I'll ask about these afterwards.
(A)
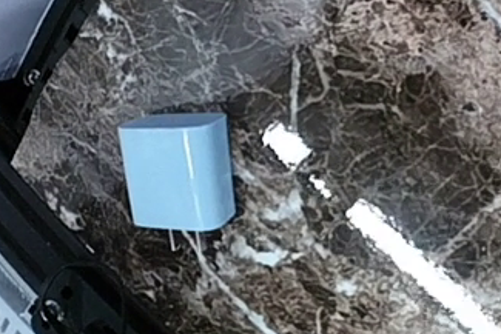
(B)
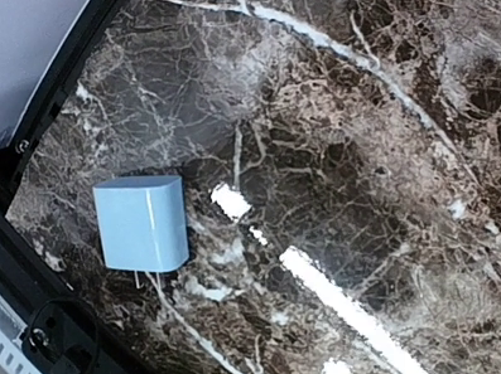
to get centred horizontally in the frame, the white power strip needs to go right.
